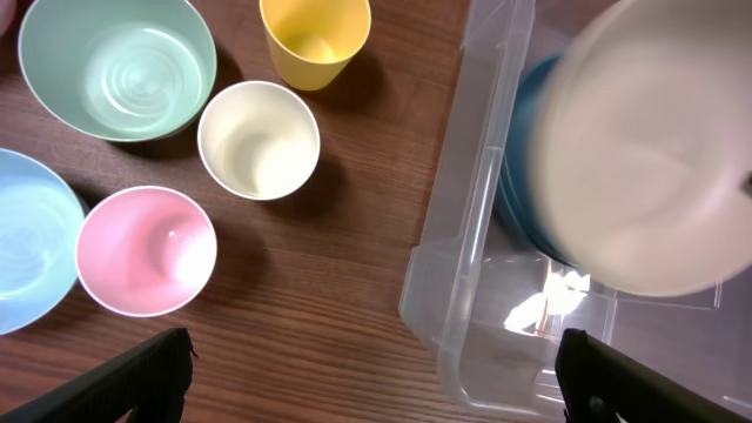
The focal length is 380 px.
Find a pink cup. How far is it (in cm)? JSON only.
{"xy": [147, 240], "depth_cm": 29.3}
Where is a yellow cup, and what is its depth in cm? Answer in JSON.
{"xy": [317, 28], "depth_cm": 33.2}
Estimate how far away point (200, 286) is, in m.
0.24
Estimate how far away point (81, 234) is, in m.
0.22
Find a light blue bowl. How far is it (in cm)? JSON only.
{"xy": [42, 210], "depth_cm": 28.2}
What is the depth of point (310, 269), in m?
0.33
